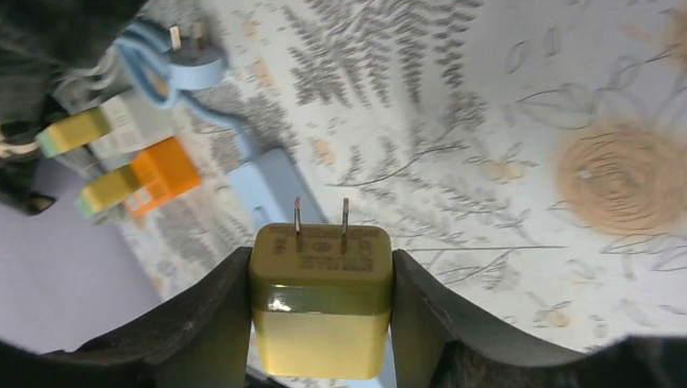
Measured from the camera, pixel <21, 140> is 18.8 inches away.
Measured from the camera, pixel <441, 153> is 8.3 inches away.
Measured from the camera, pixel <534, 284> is 8.3 inches away.
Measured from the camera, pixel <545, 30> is 6.2 inches away.
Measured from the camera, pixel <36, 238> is 27.1 inches away.
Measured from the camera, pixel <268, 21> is 9.7 inches away.
